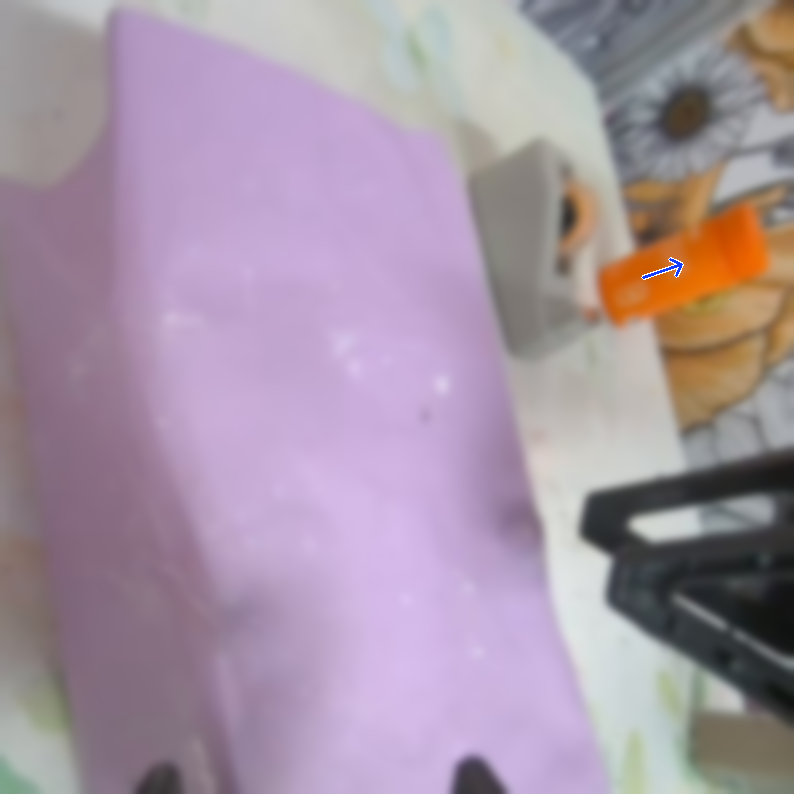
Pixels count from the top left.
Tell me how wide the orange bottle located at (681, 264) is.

The orange bottle located at (681, 264): about 52 mm.

